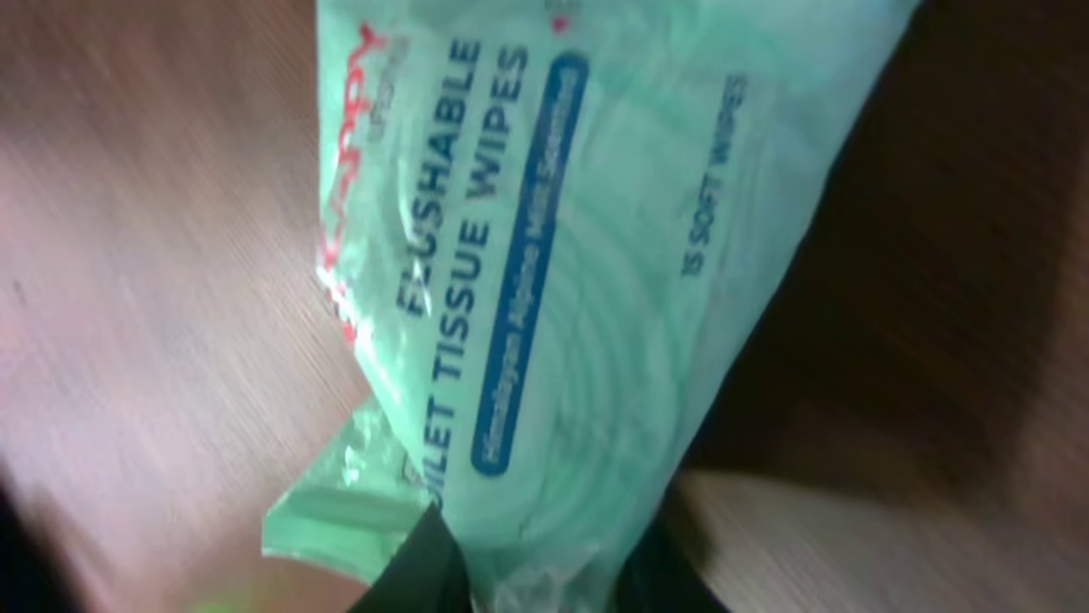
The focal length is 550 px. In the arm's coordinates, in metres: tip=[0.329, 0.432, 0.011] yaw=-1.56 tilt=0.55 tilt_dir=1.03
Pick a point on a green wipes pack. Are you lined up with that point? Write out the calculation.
Green wipes pack: pixel (581, 145)
Where the gripper would land: (584, 464)
Offset right in the image ≈ 0.015 m
Offset up in the image ≈ 0.057 m
Image right, in the arm's axes = (cos(yaw), sin(yaw)) = (cos(-1.56), sin(-1.56)) = (0.011, -1.000)
Image up, in the arm's axes = (-sin(yaw), cos(yaw)) = (1.000, 0.011)
Move = offset right × image right + offset up × image up = 0.015 × (0.011, -1.000) + 0.057 × (1.000, 0.011) = (0.057, -0.014) m
Goal = tip + move = (0.329, 0.432) + (0.057, -0.014) = (0.386, 0.418) m
Length of the move = √(0.057² + (-0.014)²) = 0.059 m
Lined up (within 0.02 m)? 0.059 ≥ 0.02, so no
